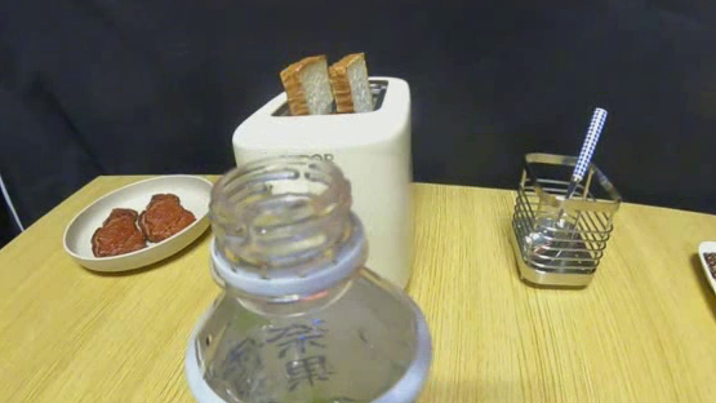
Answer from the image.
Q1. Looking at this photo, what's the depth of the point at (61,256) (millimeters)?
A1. 412 millimeters

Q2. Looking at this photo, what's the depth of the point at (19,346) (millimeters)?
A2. 269 millimeters

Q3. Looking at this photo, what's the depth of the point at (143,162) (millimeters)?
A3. 667 millimeters

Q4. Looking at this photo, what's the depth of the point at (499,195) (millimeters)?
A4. 492 millimeters

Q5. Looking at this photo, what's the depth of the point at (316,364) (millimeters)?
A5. 80 millimeters

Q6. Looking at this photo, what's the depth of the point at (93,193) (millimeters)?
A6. 588 millimeters

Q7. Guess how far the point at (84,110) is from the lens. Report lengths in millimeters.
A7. 647 millimeters

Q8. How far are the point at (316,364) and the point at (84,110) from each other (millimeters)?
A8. 787 millimeters

